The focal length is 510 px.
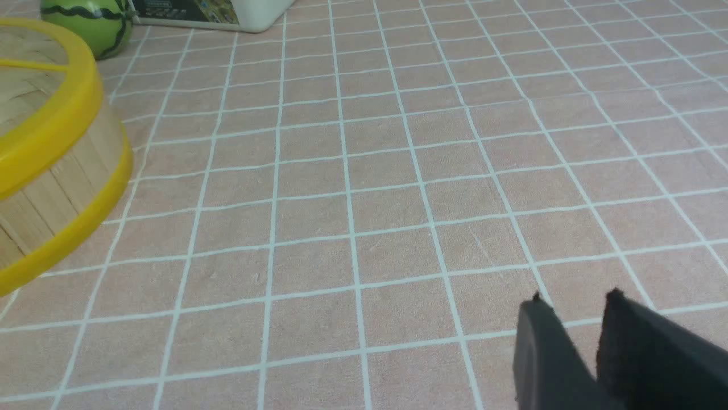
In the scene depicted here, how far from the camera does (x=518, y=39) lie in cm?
47.7

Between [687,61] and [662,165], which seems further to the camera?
[687,61]

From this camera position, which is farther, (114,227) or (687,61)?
(687,61)

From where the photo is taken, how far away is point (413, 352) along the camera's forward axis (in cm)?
24.9

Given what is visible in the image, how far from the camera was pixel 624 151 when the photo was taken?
0.346m

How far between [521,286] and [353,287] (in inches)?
3.52

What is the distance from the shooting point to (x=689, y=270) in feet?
0.887

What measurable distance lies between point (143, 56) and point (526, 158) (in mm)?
387

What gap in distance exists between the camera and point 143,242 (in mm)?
319

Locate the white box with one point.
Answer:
[256, 14]

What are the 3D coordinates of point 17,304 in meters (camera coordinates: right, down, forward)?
(-0.200, 0.051, 0.290)

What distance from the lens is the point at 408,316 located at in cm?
26.4

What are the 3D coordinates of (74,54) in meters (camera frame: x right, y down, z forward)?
(-0.197, -0.105, 0.341)

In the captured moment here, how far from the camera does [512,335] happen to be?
251mm

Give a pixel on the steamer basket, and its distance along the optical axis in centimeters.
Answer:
(62,176), 30.2 centimeters

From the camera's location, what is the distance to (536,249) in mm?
290

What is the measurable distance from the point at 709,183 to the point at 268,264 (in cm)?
27.2

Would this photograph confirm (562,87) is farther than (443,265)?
Yes

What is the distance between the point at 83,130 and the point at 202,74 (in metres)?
0.180
